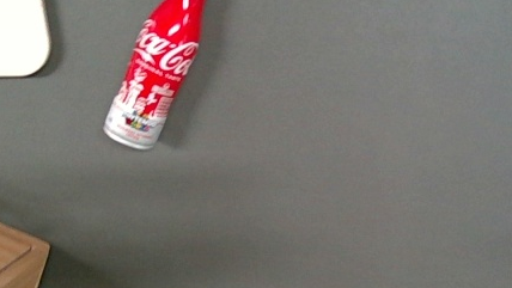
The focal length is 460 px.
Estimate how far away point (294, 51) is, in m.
0.460
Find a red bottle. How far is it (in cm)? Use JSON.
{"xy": [168, 38], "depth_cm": 40.7}
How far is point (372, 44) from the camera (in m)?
0.457
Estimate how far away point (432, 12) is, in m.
0.447
